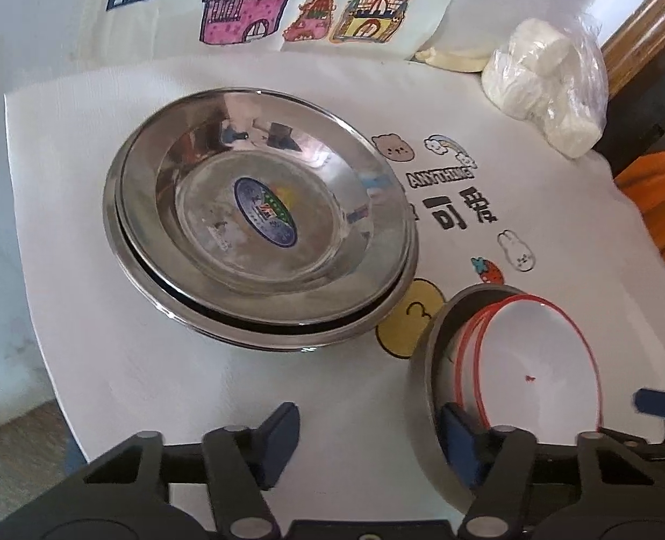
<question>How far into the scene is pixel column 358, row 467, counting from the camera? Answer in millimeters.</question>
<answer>169 millimeters</answer>
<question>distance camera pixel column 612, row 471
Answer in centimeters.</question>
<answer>6.8 centimeters</answer>
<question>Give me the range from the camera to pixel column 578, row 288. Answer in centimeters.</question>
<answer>32.7 centimeters</answer>
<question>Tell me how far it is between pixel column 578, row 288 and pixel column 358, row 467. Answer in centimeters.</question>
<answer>28.1 centimeters</answer>
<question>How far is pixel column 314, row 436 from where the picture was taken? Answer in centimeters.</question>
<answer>17.0 centimeters</answer>
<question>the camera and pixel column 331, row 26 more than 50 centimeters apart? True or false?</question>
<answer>false</answer>
